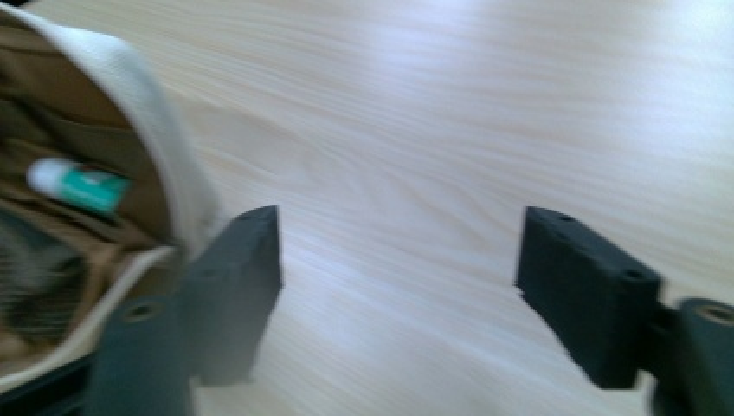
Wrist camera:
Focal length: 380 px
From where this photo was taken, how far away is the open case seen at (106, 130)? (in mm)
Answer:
Around 186 mm.
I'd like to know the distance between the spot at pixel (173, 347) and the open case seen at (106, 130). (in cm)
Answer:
My estimate is 17.5 cm.
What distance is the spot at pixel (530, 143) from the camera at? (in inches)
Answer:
The spot at pixel (530, 143) sits about 8.5 in away.
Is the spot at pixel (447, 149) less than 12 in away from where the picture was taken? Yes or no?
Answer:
yes
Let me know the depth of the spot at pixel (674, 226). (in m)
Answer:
The camera is 0.174 m from the spot at pixel (674, 226).
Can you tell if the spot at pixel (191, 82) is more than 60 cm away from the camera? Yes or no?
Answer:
no
